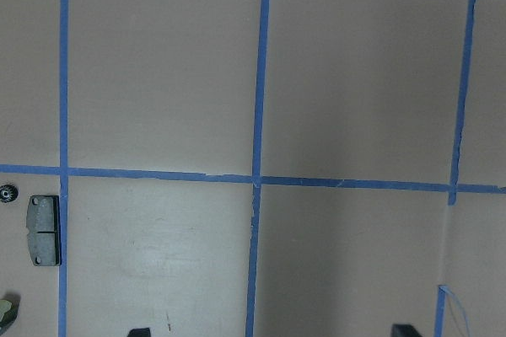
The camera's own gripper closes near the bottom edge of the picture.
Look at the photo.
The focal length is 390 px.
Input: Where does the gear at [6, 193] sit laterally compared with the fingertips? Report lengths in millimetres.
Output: 304 millimetres left
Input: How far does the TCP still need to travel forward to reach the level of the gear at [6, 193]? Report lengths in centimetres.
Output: 32.9 centimetres
